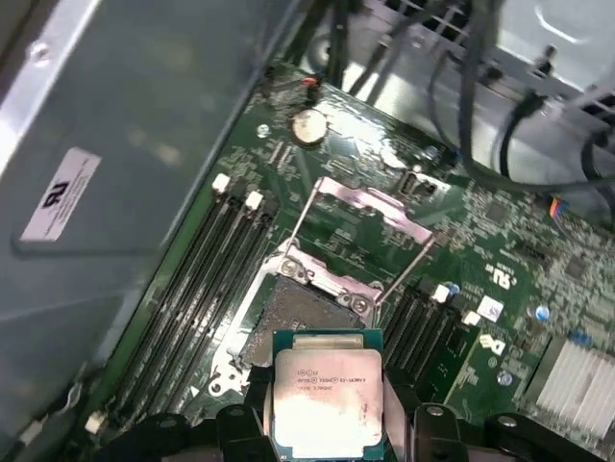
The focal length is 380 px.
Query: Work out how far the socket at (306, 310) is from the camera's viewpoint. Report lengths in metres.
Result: Somewhere near 0.221 m.
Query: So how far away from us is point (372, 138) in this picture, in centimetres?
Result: About 23.0 cm from the camera.
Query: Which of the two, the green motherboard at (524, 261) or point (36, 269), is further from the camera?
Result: The green motherboard at (524, 261), it's more distant.
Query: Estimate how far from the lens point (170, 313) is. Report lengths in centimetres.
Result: Around 22.3 cm.
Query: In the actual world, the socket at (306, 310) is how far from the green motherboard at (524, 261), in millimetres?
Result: Around 135 mm.
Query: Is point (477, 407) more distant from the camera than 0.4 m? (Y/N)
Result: N
